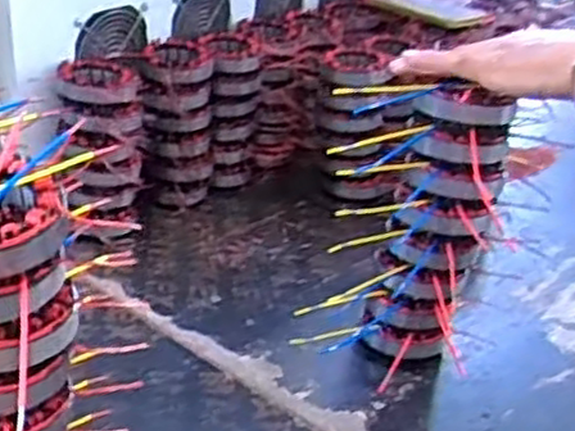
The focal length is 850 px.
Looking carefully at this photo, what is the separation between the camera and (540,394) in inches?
31.52

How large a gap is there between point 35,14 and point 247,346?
40.2cm

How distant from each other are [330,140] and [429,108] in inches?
15.62

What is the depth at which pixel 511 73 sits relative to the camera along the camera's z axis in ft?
2.344

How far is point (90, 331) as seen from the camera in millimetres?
818

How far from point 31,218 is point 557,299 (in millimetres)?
685

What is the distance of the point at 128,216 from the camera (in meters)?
0.974

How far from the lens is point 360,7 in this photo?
1.305m

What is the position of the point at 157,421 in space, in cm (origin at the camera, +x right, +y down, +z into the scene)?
(-11.0, 17.4, 69.7)

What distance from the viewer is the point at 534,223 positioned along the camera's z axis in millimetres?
1119

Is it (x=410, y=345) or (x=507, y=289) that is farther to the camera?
(x=507, y=289)

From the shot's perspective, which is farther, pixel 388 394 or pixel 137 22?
pixel 137 22

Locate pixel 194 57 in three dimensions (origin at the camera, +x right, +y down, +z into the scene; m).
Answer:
(-0.111, -0.184, 1.021)

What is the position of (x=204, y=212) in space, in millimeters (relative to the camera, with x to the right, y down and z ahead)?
(-105, -3, 1068)

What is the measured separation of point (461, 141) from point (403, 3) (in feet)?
1.904

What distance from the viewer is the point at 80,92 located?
0.899 meters

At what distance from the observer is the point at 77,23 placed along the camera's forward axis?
94.0 centimetres

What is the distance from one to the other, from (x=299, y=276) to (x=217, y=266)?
0.303 ft

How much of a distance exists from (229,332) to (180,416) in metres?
0.139

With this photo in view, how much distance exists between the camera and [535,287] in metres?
0.980

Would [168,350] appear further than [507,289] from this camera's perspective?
No
